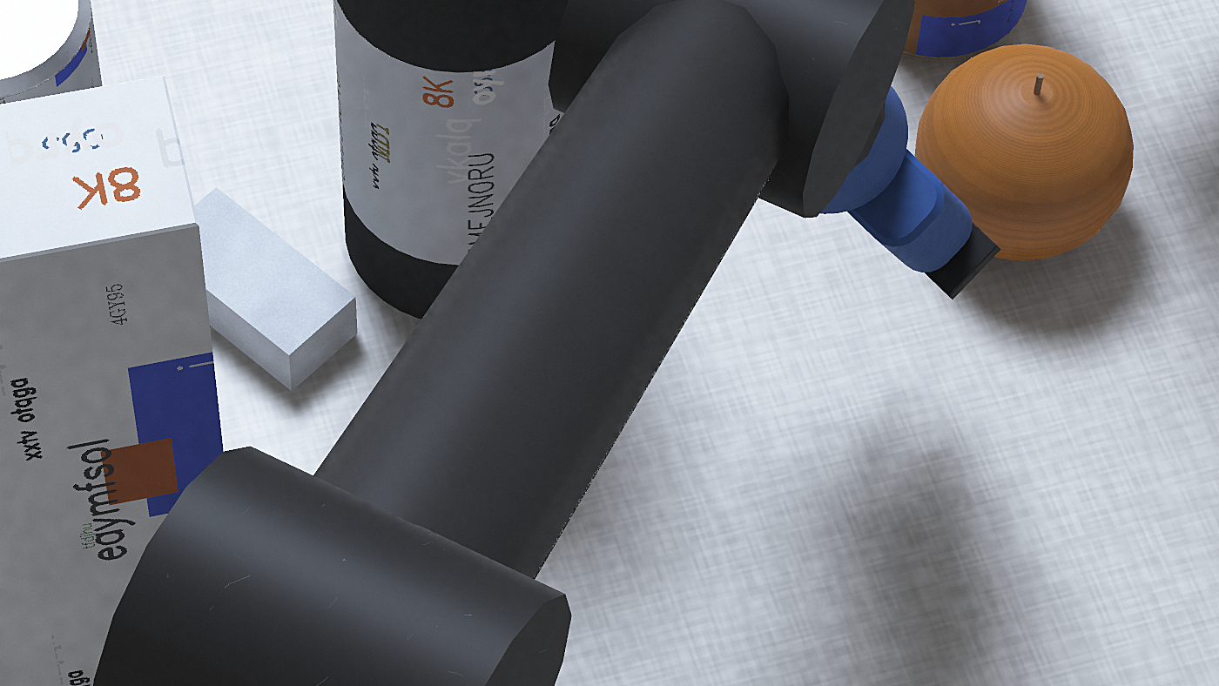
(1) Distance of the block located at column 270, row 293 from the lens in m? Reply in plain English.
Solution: Maybe 1.34 metres.
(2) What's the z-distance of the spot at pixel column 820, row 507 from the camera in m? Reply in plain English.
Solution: Roughly 1.33 metres from the viewpoint.
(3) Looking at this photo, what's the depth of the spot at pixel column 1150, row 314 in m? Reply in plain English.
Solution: Its depth is about 1.38 metres.
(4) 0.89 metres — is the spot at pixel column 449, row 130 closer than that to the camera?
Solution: Nope
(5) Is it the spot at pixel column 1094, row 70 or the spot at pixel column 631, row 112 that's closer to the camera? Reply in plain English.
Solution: It looks like the spot at pixel column 631, row 112 is nearer.
